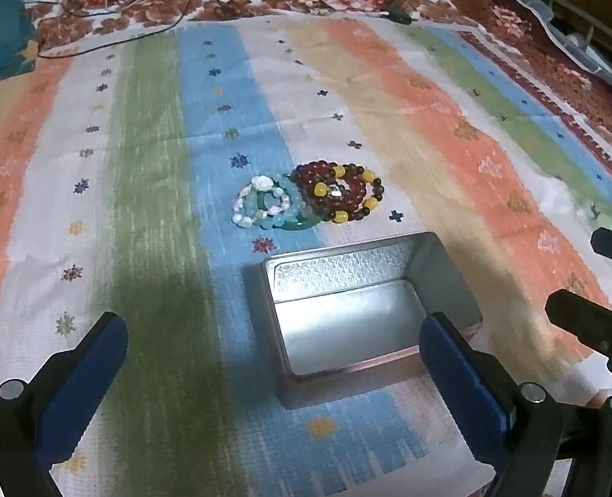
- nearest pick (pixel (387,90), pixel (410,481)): pixel (410,481)
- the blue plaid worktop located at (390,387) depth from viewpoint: not in view
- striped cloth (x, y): (149,182)
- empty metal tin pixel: (369,308)
